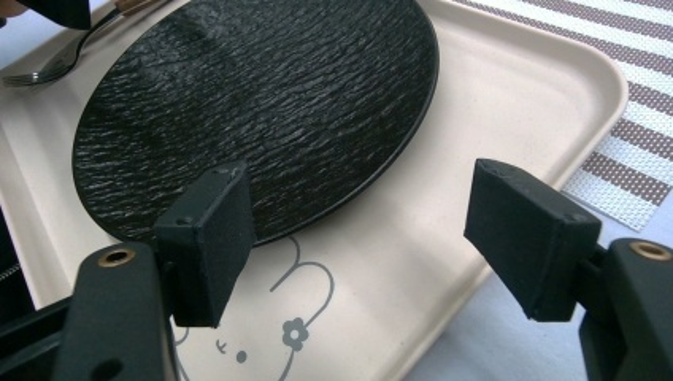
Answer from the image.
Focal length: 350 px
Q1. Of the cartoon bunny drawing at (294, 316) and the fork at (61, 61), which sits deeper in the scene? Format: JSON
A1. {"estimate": "fork"}

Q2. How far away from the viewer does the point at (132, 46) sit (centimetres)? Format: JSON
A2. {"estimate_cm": 24.6}

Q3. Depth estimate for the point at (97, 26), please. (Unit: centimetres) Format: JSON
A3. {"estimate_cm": 29.8}

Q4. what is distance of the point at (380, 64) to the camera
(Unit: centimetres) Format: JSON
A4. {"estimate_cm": 18.0}

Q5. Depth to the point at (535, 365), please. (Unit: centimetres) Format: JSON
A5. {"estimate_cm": 11.5}

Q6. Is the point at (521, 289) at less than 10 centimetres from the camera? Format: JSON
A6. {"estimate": true}

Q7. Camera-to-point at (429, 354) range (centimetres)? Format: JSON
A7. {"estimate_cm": 12.4}

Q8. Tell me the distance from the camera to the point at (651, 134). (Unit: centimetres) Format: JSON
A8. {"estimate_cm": 14.8}

